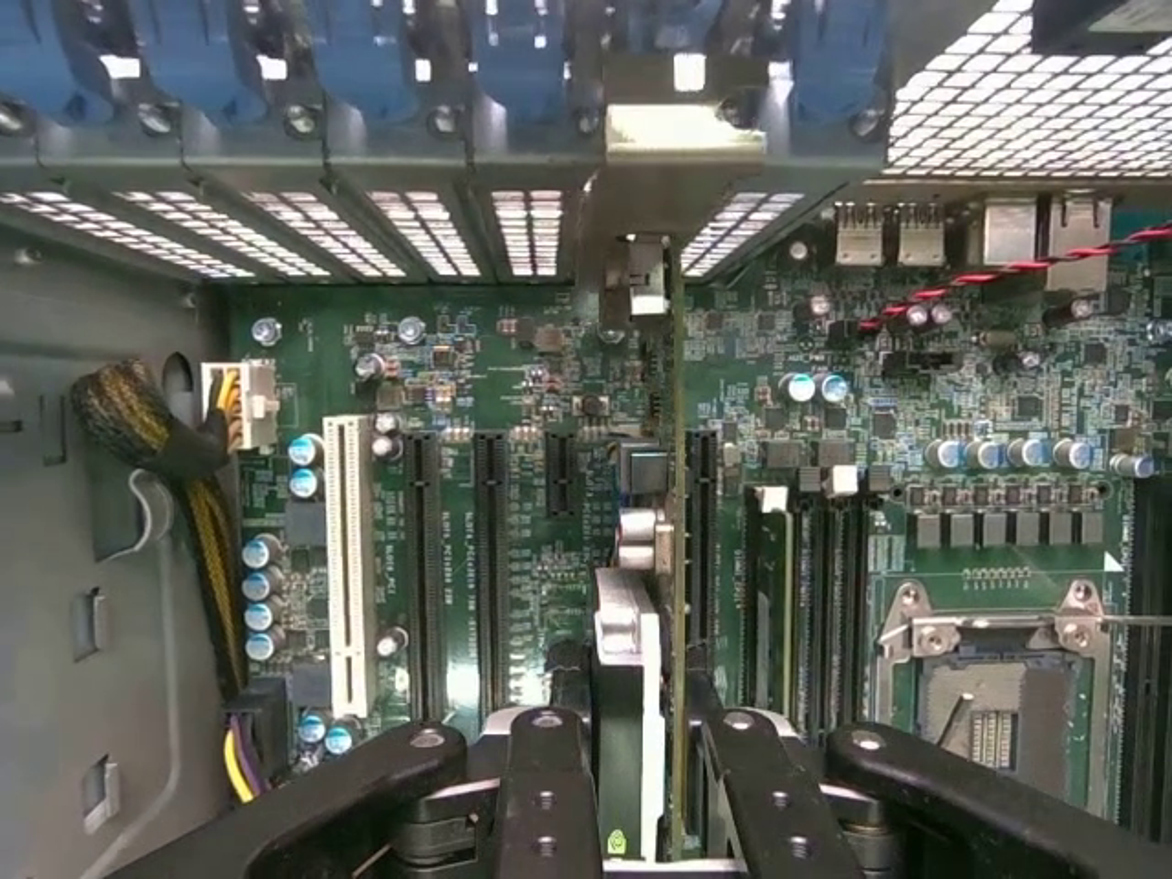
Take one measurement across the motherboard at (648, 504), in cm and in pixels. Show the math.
Real span ≈ 27.3 cm
Endpoints: (241, 482), (1128, 532)
Span in pixels = √((1128 − 241)² + (532 − 482)²) = 888 px
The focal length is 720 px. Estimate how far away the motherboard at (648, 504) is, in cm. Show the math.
Depth = focal length × real span ÷ span in pixels = 720 × 27.3 ÷ 888 = 22.1 cm
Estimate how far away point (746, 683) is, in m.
0.22
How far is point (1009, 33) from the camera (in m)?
0.11
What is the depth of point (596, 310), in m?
0.21
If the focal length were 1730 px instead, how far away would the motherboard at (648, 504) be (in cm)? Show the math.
Depth = focal length × real span ÷ span in pixels = 1730 × 27.3 ÷ 888 = 53.2 cm
